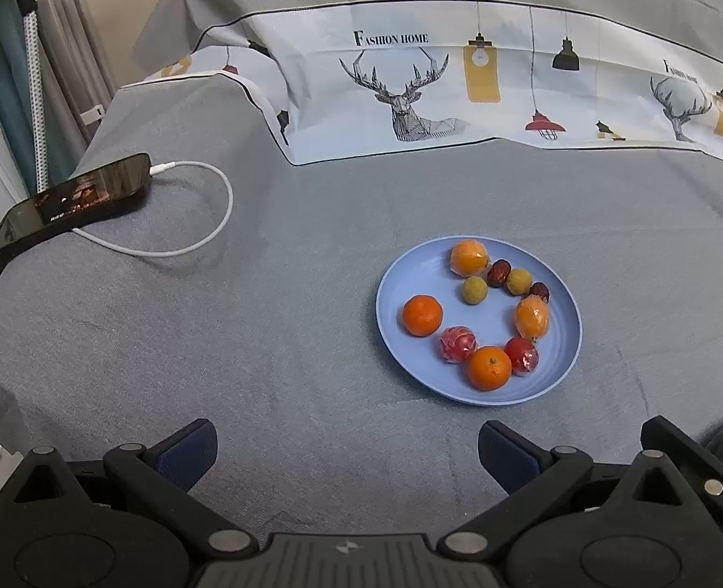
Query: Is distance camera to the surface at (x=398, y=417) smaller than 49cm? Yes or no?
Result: yes
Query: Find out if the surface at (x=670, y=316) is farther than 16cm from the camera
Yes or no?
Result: yes
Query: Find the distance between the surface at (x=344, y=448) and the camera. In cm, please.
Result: 30.1cm
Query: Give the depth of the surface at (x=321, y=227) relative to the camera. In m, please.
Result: 0.474m
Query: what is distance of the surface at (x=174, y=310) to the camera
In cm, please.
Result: 27.2cm
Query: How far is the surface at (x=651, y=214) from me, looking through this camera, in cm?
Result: 47.6cm
